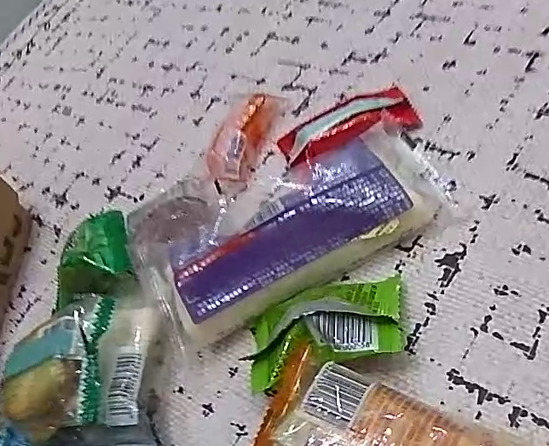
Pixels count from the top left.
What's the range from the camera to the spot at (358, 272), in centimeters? That's 27.1 cm.
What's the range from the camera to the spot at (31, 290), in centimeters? That's 36.3 cm.
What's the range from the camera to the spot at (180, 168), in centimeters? That's 37.1 cm.
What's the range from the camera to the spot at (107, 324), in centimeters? That's 27.0 cm.
